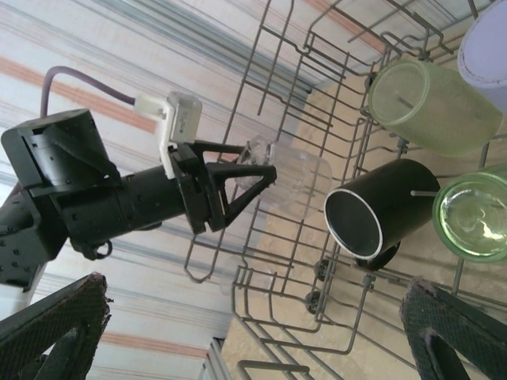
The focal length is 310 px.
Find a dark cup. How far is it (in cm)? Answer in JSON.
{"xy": [372, 211], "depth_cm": 29.3}
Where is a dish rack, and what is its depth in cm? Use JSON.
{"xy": [314, 277], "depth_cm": 54.0}
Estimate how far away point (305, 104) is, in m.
0.833
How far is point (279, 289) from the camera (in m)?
0.630
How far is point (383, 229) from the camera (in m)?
0.296
